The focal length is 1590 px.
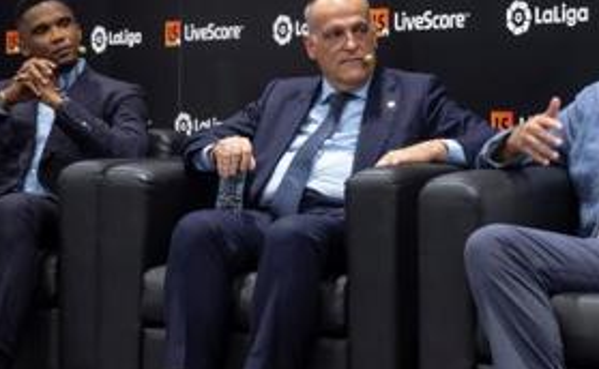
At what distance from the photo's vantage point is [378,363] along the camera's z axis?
11.7ft

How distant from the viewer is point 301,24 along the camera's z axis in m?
5.05

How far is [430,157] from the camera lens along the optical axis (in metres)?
3.78

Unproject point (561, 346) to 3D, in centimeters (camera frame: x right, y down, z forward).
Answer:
(51, 32, 311)

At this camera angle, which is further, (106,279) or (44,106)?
(44,106)

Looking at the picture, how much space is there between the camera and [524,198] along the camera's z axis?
11.3 ft

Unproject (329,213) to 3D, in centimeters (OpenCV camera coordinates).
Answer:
(7, 7, 394)

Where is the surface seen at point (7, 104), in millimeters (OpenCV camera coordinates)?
(-837, -232, 4616)

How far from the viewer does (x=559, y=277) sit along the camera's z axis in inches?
126

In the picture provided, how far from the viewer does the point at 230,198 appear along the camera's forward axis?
404 cm

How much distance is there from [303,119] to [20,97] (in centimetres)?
89

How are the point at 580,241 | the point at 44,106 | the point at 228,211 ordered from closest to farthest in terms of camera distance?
the point at 580,241, the point at 228,211, the point at 44,106

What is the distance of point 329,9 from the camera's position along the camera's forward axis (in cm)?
410

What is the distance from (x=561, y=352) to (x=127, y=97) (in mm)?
1953

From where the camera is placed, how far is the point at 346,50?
411 cm

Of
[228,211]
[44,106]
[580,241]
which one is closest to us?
[580,241]

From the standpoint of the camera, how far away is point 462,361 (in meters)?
3.30

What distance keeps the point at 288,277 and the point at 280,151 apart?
0.60m

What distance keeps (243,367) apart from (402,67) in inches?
52.9

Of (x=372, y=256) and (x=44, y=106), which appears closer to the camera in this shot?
(x=372, y=256)

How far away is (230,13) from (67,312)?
1.43m

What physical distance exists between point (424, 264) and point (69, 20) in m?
1.83

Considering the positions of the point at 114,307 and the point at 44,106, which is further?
the point at 44,106
